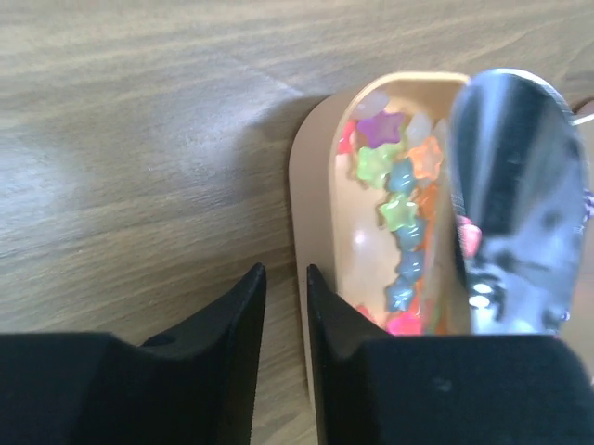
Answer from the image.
The point at x=110, y=142 has a depth from the camera of 5.3 inches.
From the lens, the point at x=479, y=26 is about 8.4 inches away.
Measured from the camera, the point at x=43, y=236 is 5.1 inches away.
Looking through the camera, the point at x=227, y=26 is about 5.8 inches away.
Between the point at x=578, y=40 and the point at x=191, y=129, the lens is nearest to the point at x=191, y=129.
